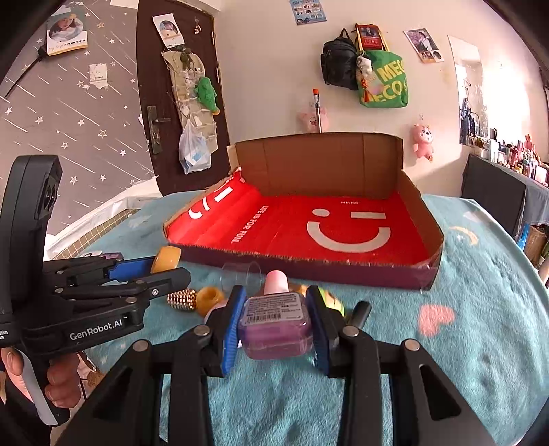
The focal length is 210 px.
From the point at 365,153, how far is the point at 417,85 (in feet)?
4.04

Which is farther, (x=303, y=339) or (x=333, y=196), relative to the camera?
(x=333, y=196)

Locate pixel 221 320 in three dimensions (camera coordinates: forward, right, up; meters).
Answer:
(0.084, -0.023, -0.035)

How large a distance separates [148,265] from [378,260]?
0.26 m

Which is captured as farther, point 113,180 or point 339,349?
point 113,180

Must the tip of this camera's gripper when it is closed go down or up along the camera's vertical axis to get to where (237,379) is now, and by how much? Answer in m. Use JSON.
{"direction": "down", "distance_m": 0.082}

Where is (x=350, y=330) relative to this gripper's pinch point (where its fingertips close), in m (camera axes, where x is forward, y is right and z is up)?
(-0.055, 0.029, 0.000)

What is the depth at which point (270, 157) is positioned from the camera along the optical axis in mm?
438

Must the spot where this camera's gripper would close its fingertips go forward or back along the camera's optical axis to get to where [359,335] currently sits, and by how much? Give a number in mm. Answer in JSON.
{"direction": "back", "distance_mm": 58}

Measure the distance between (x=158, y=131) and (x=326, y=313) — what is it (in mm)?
1134

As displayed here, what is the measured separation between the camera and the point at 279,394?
132 millimetres

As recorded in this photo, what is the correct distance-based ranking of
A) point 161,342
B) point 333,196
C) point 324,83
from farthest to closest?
point 324,83, point 333,196, point 161,342

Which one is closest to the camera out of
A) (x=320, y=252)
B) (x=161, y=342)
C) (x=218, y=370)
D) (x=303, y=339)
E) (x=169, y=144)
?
(x=218, y=370)

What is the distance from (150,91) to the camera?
71.8 centimetres

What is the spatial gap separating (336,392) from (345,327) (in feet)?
0.32

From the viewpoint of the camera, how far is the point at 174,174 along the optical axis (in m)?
1.01

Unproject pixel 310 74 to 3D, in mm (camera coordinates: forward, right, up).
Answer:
(1070, 230, 1083)

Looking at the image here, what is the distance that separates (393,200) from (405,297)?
0.779 ft

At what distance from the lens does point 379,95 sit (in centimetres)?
90.8

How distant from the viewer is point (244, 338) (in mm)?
89

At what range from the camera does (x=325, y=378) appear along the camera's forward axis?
0.14m

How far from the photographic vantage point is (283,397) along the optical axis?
12.9cm

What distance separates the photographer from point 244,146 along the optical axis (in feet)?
1.45

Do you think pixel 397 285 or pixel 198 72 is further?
pixel 198 72

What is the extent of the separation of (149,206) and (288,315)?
2.216 feet

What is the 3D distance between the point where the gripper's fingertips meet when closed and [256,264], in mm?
107

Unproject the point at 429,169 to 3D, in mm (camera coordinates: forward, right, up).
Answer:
(1140, 1098, 490)
